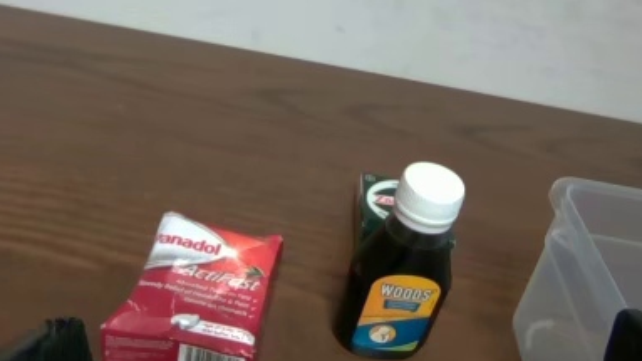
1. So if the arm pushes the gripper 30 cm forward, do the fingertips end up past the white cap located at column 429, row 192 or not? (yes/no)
Yes.
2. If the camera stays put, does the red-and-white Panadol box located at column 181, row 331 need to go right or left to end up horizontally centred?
Right.
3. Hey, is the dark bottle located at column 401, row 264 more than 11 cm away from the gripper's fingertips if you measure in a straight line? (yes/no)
Yes.
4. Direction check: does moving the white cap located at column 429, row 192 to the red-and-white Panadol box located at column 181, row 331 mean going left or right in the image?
Left.
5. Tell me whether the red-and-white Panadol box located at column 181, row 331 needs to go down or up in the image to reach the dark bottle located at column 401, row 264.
Up.
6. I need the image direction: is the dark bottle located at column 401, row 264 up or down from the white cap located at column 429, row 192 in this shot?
Down.
